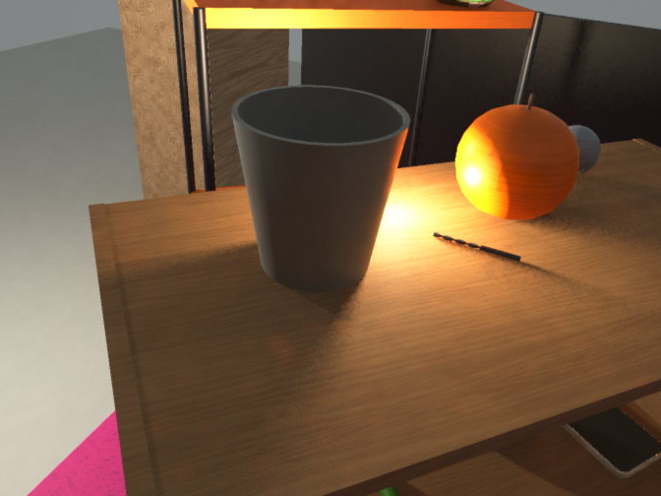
| more distant of point (208, 263) / the cup at (318, 183) | Point (208, 263). |
| sensor-to-point (608, 52) distance | 95 cm. |
| point (530, 161) distance from viewpoint | 35 cm. |
| point (125, 462) or point (141, 312) farther away | Point (141, 312). |
| proximity winner point (509, 120) vs point (431, 450) | Point (431, 450). |
